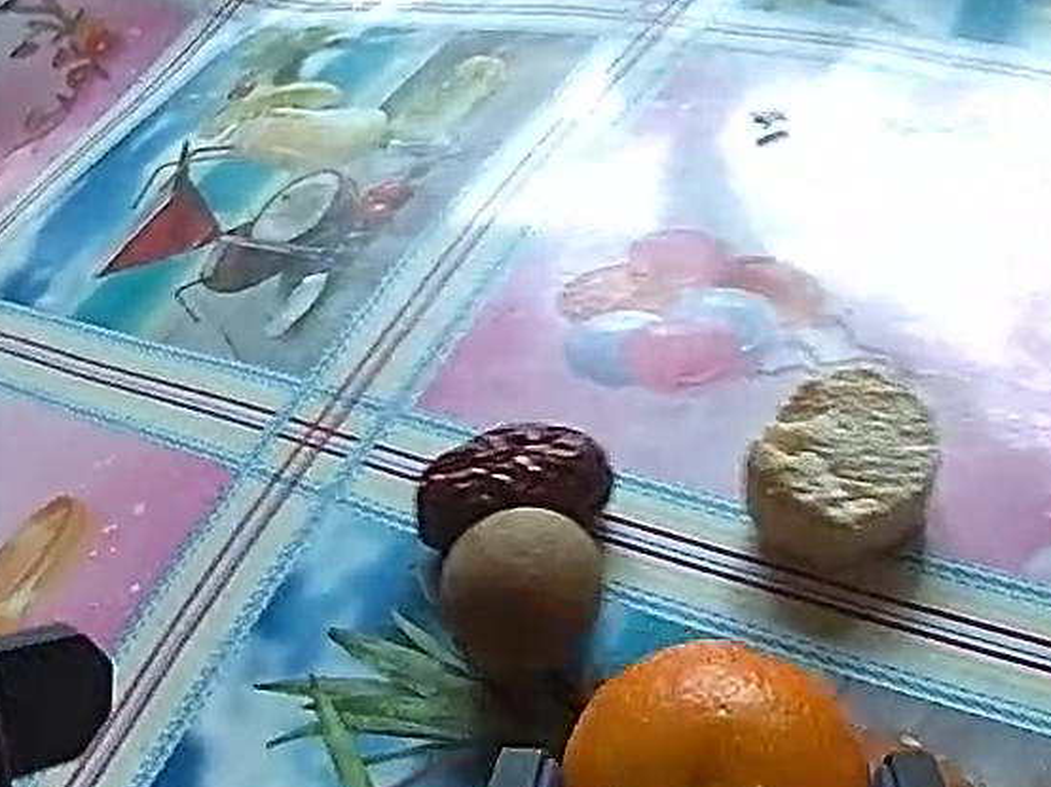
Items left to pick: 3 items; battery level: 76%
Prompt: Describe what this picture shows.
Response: An orange, a round brown fruit, a wrinkled dark red date and a pale, rough-topped round piece sit on a colourful printed tablecloth, with dark gripper parts at the bottom edge.

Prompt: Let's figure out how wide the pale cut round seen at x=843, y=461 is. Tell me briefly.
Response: Probably around 2.6 centimeters.

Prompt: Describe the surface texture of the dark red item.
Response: Its surface is wrinkled and shiny.

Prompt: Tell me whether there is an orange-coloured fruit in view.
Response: Yes, there is an orange-coloured fruit at the bottom of the view.

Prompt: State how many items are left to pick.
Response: There are 3 items left to pick.

